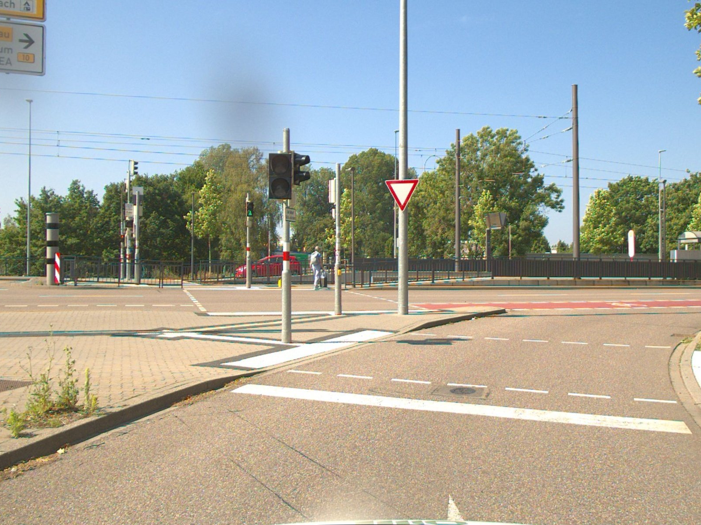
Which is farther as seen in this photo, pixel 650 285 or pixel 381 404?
pixel 650 285

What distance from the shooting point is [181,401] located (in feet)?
23.9

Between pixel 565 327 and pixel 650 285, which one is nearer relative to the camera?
pixel 565 327

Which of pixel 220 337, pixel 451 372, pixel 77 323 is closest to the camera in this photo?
pixel 451 372

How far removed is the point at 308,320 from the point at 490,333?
14.2 feet

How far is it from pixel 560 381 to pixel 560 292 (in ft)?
61.0

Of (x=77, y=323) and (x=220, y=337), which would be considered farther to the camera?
(x=77, y=323)

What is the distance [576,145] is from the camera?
32341 millimetres

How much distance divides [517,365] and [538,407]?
277cm

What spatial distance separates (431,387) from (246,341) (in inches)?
186

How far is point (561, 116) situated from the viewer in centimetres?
3240

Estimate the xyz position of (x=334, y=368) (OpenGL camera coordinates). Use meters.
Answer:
(-0.21, -1.37, -9.60)

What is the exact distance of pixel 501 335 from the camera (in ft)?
44.4

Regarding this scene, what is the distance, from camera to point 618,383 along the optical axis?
8678mm

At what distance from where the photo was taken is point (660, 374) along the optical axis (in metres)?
9.38

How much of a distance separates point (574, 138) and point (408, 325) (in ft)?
69.2

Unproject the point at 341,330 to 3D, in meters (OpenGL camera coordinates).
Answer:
(-0.17, -1.29, -14.03)

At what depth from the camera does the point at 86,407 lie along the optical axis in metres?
6.39

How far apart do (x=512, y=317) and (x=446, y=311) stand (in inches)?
63.6

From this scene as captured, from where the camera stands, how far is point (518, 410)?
710 centimetres

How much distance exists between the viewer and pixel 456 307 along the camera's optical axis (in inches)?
751

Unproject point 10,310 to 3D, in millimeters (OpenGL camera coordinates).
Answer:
(-8020, -1074, -16986)

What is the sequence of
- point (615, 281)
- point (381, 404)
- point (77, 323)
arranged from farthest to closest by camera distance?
point (615, 281)
point (77, 323)
point (381, 404)
